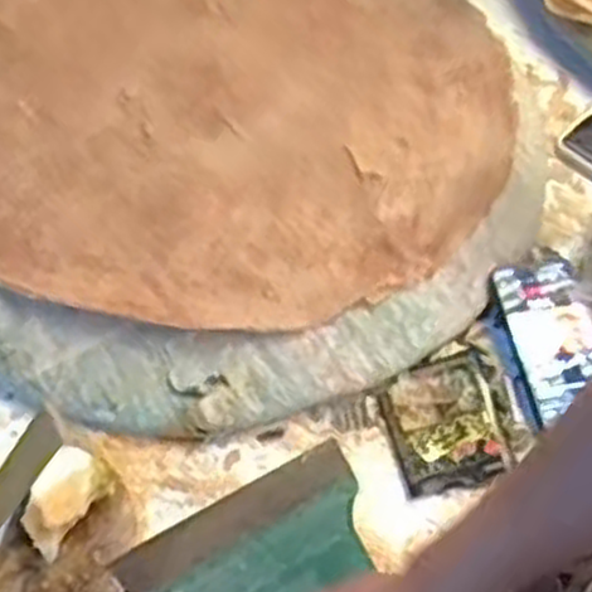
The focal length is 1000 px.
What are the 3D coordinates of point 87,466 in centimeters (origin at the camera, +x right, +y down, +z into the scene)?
(-15.5, 12.7, 74.2)

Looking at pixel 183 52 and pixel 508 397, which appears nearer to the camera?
pixel 508 397

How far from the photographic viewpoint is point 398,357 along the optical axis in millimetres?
842

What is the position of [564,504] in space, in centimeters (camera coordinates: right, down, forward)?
(12.8, 9.9, 47.0)

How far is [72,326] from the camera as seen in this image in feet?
2.79

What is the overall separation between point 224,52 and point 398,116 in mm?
197

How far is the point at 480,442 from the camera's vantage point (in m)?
0.80

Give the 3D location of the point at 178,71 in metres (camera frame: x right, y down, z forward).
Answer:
(-0.121, -0.231, 1.047)

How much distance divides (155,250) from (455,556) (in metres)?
0.49

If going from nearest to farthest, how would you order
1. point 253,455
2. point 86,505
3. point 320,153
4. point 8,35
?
1. point 86,505
2. point 253,455
3. point 320,153
4. point 8,35

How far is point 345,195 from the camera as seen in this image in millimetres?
933

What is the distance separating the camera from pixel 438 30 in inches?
42.13

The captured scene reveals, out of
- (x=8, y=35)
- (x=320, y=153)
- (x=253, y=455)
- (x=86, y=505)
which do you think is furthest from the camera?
(x=8, y=35)

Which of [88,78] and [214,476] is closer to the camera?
[214,476]

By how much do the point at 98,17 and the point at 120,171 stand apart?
221mm

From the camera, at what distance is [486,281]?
87.5cm

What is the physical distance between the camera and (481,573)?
50.2 cm

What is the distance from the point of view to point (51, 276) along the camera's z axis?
2.895ft

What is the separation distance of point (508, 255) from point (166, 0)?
18.61 inches

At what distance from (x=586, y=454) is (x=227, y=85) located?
0.68m

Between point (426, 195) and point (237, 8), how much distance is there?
0.33 m

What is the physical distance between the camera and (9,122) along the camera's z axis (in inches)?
39.35

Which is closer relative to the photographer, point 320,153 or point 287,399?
point 287,399
